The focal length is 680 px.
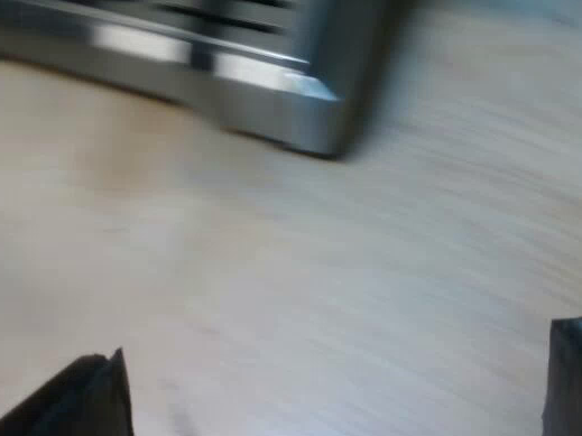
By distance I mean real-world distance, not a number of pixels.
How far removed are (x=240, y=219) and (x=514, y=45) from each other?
178 millimetres

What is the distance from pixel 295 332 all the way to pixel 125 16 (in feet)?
0.61

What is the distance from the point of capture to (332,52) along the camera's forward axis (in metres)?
0.33

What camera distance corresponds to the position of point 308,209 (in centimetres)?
35.9

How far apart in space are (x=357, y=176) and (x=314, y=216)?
32mm

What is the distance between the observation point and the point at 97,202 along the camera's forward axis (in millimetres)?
381

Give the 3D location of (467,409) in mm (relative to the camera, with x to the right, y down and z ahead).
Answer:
(80, 87, 307)

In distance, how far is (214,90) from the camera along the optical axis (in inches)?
13.71

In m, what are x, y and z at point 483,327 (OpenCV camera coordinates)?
(0.091, 0.052, 0.320)

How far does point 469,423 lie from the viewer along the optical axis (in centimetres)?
30.4

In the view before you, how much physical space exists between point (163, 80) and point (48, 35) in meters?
0.07

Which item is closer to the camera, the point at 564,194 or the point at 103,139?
the point at 564,194

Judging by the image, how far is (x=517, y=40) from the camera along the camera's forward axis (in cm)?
37.9

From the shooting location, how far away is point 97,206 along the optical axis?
38.0 cm

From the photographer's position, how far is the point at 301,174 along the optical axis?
0.37 m

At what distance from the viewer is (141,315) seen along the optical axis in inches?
13.75

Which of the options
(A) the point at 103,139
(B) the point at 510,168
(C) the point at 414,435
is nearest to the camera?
(C) the point at 414,435

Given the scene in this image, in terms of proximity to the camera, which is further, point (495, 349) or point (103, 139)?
point (103, 139)

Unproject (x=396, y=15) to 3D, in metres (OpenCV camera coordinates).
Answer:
(0.061, -0.116, 0.396)

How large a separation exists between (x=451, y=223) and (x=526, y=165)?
0.05m

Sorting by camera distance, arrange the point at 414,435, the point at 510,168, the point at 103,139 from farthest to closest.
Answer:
the point at 103,139 > the point at 510,168 > the point at 414,435

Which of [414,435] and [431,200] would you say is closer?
[414,435]

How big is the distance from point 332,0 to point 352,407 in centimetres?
19.5
